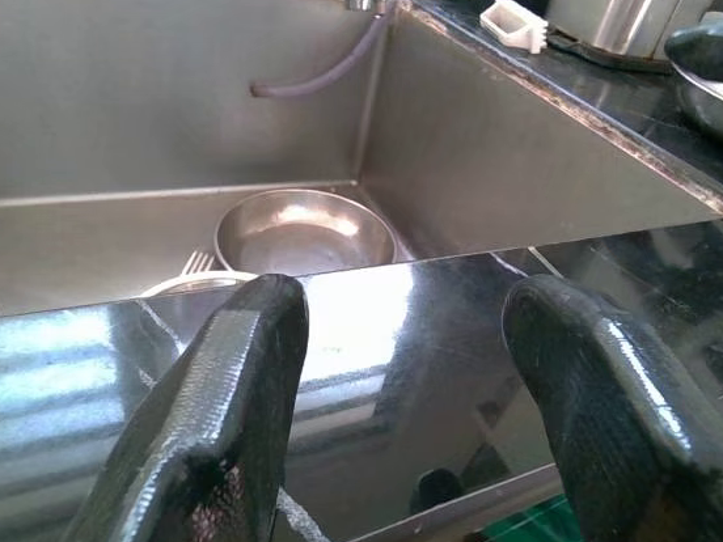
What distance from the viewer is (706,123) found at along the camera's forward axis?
0.336 metres

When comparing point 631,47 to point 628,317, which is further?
point 631,47

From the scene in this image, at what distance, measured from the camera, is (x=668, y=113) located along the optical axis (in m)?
0.375

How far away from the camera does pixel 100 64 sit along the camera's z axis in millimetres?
461

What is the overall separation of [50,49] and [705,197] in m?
0.497

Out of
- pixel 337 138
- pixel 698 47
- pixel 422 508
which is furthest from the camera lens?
pixel 337 138

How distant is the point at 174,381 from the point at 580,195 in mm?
348

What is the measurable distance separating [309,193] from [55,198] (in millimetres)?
249

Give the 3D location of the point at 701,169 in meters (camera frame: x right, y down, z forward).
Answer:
(0.198, -0.059, 0.299)

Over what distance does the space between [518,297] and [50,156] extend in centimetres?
51.7

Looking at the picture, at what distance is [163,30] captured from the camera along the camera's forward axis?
1.524 feet

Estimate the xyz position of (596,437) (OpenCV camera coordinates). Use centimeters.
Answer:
(3.1, 2.2, 6.9)

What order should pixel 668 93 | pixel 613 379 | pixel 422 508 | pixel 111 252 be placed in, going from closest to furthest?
pixel 613 379 → pixel 422 508 → pixel 668 93 → pixel 111 252

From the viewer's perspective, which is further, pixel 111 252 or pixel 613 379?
pixel 111 252

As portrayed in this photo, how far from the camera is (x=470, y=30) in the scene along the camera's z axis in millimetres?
457

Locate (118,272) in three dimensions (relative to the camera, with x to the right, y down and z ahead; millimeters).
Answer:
(-215, 2, 470)

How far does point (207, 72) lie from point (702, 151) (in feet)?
1.381

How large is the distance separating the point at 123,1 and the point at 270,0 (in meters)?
0.127

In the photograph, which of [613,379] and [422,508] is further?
[422,508]

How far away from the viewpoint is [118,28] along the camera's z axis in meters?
0.449

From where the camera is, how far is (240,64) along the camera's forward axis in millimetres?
512

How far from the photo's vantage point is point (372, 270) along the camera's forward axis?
16.7cm

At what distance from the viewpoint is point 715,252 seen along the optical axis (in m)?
0.237
